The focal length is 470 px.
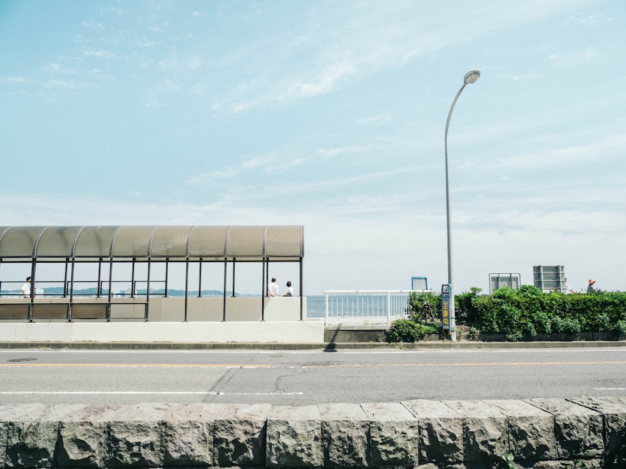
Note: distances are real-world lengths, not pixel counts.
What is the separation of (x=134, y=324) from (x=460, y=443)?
47.9ft

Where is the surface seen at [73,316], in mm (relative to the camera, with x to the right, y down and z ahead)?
(-9618, 3282, 18984)

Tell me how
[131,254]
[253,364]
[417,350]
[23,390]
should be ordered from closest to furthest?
1. [23,390]
2. [253,364]
3. [417,350]
4. [131,254]

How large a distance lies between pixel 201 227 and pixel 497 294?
1128 cm

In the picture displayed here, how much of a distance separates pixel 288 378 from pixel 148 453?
6.69 meters

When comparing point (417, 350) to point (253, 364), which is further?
point (417, 350)

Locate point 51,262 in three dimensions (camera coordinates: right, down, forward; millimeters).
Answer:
(-10350, 1101, 18672)

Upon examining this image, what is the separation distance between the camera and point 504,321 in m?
16.0

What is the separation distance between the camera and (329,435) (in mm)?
3297

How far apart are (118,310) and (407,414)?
1906 centimetres

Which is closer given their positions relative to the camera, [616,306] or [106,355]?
[106,355]

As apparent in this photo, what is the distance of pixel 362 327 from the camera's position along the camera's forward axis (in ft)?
52.1

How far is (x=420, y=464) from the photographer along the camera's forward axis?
11.1 ft

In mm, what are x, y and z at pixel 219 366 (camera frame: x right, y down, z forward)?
(-2260, 3182, 11414)

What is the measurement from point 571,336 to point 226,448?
1623 cm

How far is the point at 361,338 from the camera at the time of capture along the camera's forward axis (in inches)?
623

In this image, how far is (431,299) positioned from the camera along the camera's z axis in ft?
55.6

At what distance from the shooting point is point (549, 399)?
3908mm

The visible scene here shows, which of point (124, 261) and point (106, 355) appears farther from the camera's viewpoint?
point (124, 261)

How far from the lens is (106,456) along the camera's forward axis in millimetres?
3342

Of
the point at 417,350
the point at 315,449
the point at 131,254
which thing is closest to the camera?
the point at 315,449

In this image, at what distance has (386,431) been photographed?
330 centimetres

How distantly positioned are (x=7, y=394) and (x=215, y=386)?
3.57m
